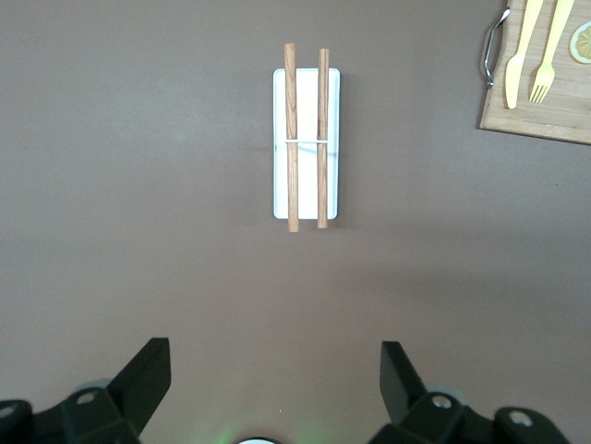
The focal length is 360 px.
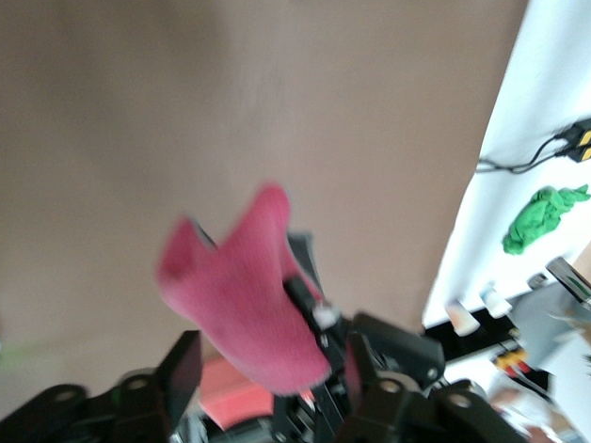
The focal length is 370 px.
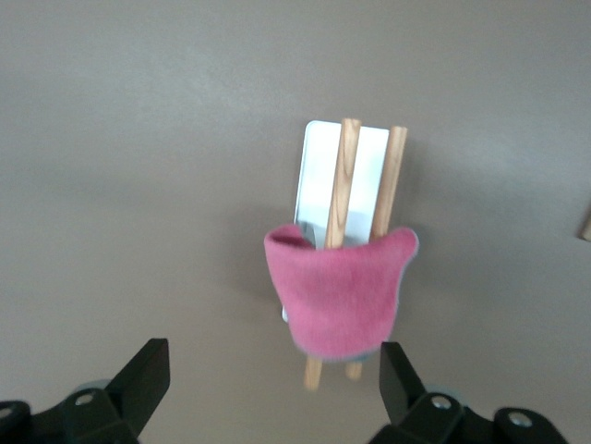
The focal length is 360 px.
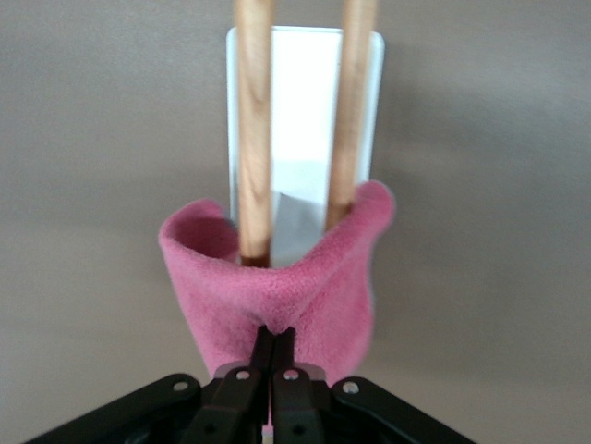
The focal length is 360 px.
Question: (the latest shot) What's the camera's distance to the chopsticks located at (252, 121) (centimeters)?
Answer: roughly 13.9 cm

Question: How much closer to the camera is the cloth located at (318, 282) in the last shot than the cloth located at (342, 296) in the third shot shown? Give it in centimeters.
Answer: 14.8 cm

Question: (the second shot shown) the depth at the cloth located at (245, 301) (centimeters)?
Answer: roughly 21.3 cm

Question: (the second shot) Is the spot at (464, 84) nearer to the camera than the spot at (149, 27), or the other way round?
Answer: the spot at (149, 27)

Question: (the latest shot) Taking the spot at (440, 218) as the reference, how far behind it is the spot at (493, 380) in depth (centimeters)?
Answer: roughly 6.1 cm

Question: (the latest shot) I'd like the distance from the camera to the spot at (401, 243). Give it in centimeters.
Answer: roughly 30.2 cm

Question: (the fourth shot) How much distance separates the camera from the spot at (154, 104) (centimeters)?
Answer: roughly 26.6 cm

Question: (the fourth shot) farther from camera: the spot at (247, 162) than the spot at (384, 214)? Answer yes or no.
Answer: no

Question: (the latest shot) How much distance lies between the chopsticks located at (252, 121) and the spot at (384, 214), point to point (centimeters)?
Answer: roughly 8.4 cm

